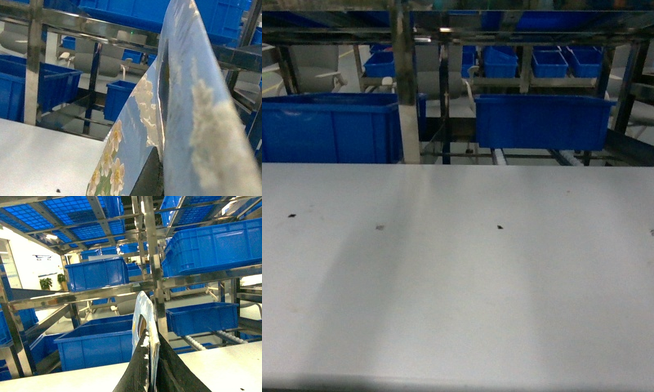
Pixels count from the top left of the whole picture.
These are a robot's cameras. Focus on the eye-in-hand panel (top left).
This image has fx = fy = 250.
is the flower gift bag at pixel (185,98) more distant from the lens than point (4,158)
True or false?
False.
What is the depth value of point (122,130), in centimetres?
14.3 cm.
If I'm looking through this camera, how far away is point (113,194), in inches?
5.2 in.
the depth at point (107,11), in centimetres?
62.6 cm.
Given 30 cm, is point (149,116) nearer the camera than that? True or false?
True.
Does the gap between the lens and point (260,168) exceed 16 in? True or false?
True.
